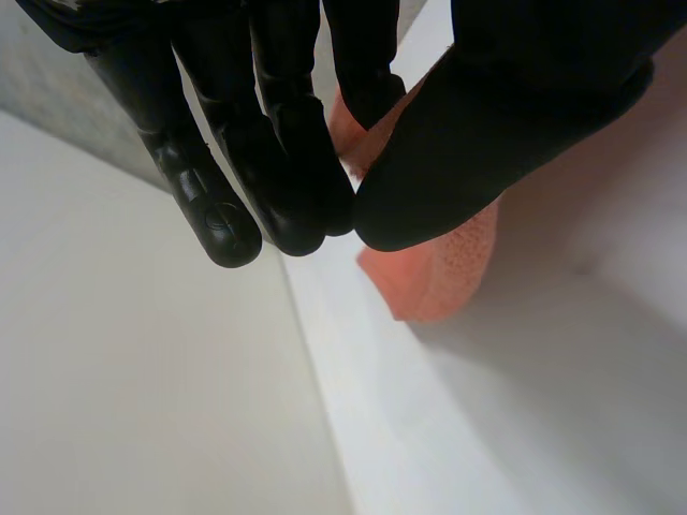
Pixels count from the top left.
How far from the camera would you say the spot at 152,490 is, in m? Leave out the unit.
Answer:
0.284
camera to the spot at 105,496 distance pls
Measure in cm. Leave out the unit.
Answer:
26.4
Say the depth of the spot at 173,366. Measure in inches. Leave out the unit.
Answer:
15.2
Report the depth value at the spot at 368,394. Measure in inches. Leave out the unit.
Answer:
15.4
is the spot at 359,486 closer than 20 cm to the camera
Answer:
no
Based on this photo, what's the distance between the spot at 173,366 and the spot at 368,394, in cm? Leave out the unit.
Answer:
18.2
